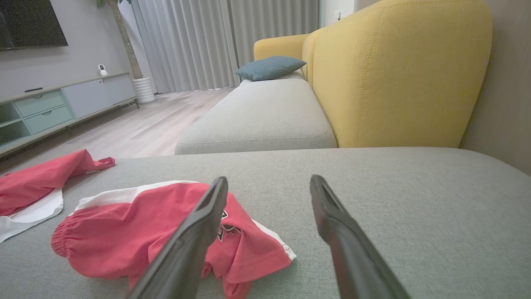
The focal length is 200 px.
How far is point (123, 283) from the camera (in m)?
0.225
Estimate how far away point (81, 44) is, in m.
2.395
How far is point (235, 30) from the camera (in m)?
3.281
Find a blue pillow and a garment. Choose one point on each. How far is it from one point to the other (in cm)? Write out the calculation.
Blue pillow: at (266, 69), depth ≈ 161.9 cm
Garment: at (111, 237), depth ≈ 21.7 cm
Offset across the image ≈ 86.7 cm
Depth offset = 161.9 - 21.7 = 140.2 cm
Distance = sqrt(offset across the image^2 + depth offset^2) = sqrt(86.7^2 + 140.2^2) = 164.8 cm
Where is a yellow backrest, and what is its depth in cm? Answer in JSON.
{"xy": [400, 59], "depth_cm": 44.9}
